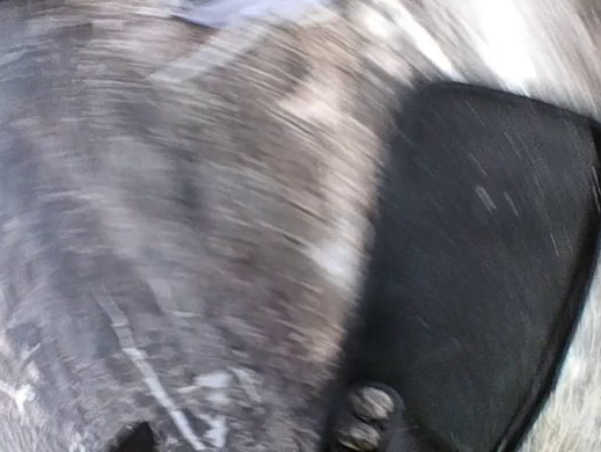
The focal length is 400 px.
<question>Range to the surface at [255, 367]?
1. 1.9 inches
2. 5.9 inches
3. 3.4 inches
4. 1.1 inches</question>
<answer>2</answer>
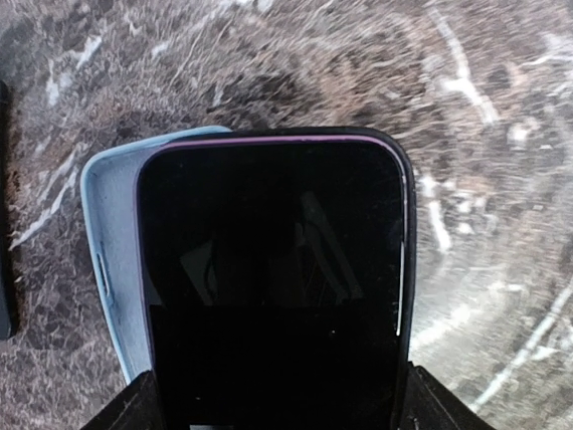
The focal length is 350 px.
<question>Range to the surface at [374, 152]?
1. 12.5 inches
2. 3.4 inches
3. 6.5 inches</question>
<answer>2</answer>
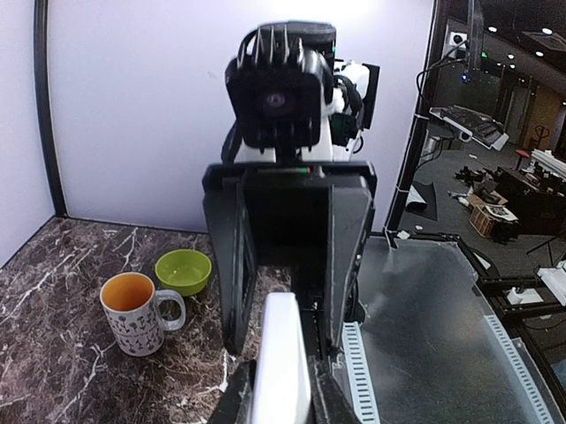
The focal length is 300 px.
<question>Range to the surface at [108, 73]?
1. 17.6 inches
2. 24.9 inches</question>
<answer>2</answer>
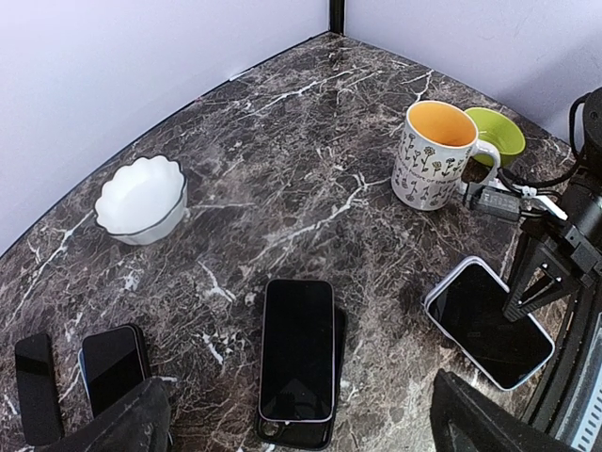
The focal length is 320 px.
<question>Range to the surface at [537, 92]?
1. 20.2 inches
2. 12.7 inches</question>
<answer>1</answer>
